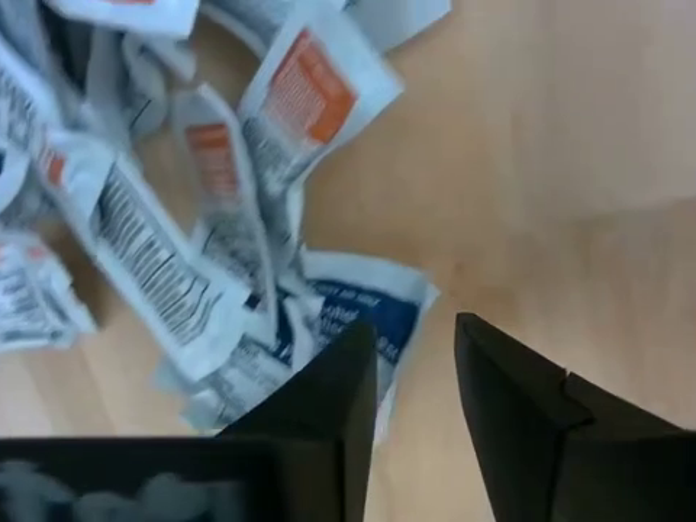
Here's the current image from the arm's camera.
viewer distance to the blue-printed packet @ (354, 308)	11.8 cm
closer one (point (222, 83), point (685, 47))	Point (685, 47)
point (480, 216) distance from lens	10.9 cm
